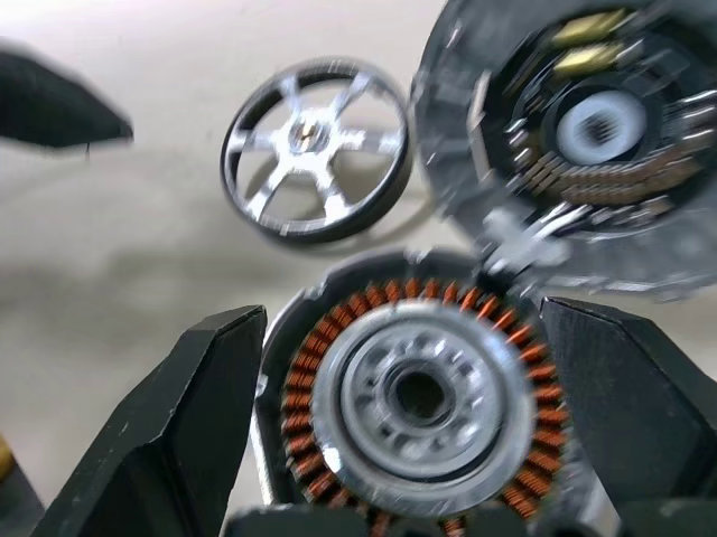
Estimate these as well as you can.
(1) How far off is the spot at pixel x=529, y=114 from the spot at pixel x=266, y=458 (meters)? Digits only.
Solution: 0.11
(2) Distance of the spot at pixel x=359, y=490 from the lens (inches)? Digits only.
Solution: 4
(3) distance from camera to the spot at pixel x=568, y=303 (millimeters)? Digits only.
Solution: 94
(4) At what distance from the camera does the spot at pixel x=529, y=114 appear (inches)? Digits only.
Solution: 4
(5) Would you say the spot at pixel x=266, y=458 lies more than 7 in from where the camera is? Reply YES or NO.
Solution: NO.
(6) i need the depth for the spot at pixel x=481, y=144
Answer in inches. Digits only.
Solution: 5
